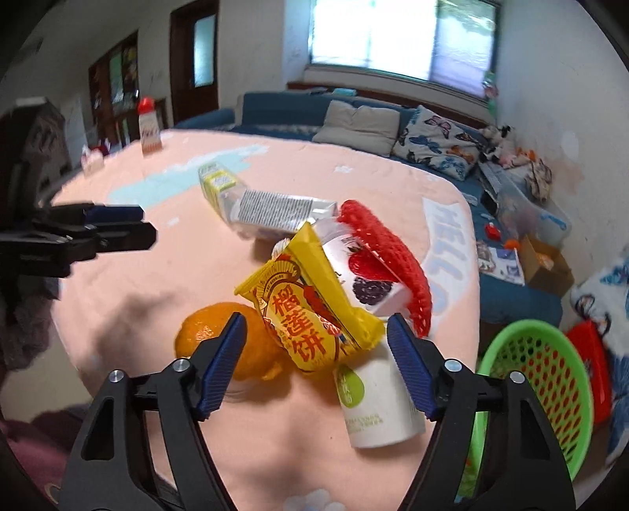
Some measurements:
lens-to-surface at <355, 441> distance ... 118 millimeters
the surface at <316, 278> z-depth ... 142 millimeters
the surface at <192, 304> vs the surface at <320, 71> nearer ... the surface at <192, 304>
